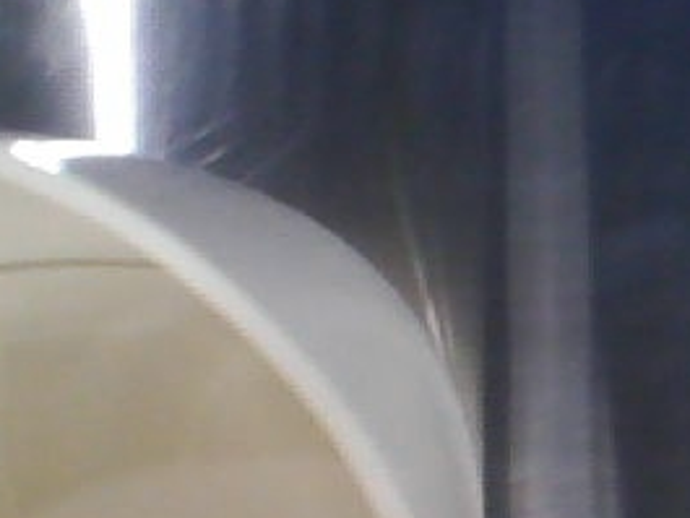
Question: What's the depth to the spot at pixel 313,136? Use m.
Answer: 0.237 m, roughly.

Question: Checking: how far is the spot at pixel 540,209 from my camera right now? Use m.
Answer: Depth: 0.230 m.

Question: How far is the spot at pixel 660,391 from where the picture was taken? Use m.
Answer: Around 0.225 m.

Question: Can you tell how far the spot at pixel 6,318 is from the camera? Use m.
Answer: It's about 0.164 m away.

